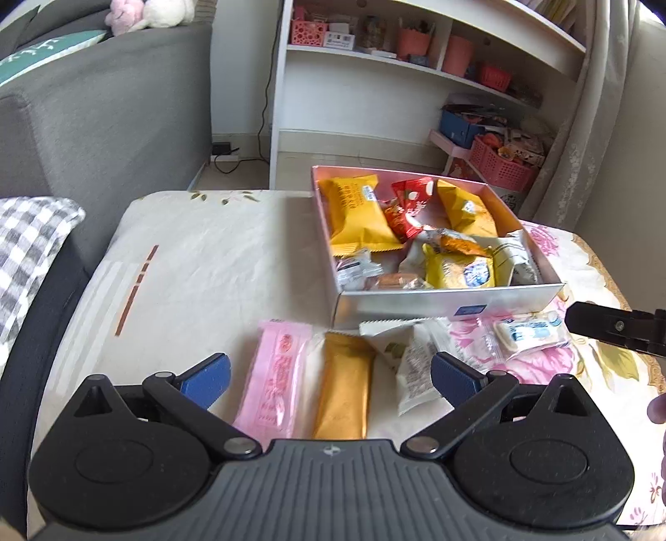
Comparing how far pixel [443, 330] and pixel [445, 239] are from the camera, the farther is pixel [445, 239].
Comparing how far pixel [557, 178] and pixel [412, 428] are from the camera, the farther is pixel [557, 178].
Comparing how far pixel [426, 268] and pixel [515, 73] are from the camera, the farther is pixel [515, 73].
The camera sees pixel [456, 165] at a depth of 42.4 in.
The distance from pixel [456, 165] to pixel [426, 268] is 39.7 in.
